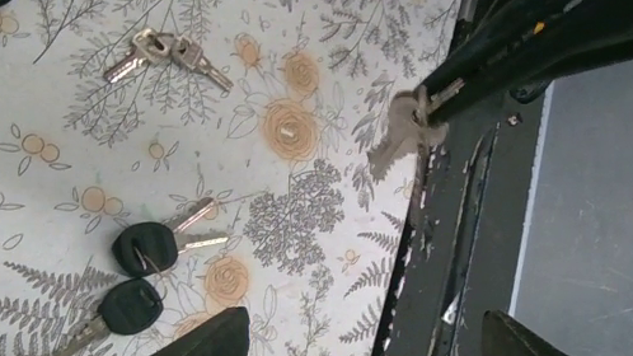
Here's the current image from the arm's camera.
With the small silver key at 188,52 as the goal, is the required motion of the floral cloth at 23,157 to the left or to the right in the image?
right
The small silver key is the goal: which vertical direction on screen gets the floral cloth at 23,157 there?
up
